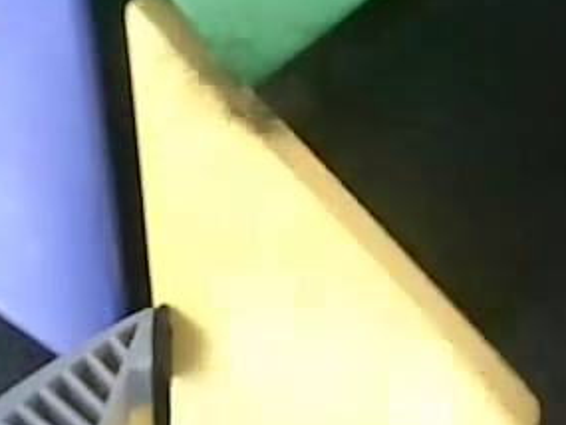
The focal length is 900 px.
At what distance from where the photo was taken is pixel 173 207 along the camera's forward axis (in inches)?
4.41

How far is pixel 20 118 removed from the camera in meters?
0.103

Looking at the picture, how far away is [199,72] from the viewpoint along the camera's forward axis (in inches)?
4.18

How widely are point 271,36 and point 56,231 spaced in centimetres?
3.6

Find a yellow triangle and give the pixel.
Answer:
(288,334)

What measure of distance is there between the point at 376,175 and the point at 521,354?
3.5 cm

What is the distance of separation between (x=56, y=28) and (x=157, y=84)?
0.014 meters

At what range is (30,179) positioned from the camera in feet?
0.349

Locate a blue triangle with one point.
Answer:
(2, 153)

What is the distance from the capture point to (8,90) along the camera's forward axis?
0.101 meters

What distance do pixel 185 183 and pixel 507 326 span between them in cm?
4.9

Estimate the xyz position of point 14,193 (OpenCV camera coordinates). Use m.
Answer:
(-0.032, -0.002, 0.107)

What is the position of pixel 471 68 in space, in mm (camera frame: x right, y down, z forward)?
(23, -17, 111)

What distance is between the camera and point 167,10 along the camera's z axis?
0.355 ft

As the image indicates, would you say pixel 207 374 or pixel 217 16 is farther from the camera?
pixel 207 374

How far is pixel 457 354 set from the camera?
4.43 inches

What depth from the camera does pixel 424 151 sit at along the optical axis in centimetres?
11.5
